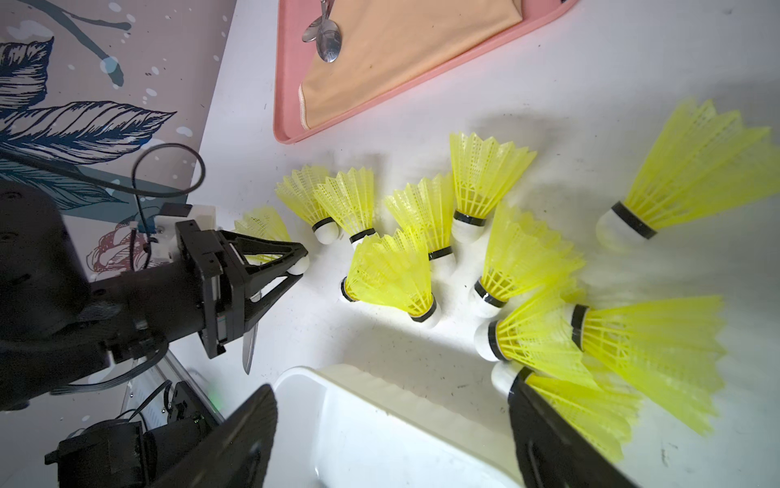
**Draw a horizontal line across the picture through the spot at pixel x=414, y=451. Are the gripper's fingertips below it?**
no

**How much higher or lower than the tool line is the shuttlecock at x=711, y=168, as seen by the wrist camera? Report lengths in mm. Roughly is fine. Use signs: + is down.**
-56

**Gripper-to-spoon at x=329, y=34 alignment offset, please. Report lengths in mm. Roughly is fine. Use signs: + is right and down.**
-77, -151

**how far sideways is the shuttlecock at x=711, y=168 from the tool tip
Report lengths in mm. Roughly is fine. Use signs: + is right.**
+170

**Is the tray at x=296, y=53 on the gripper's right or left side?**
left

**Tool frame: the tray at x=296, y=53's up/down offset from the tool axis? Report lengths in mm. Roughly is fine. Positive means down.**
-139

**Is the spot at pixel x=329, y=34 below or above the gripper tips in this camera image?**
above

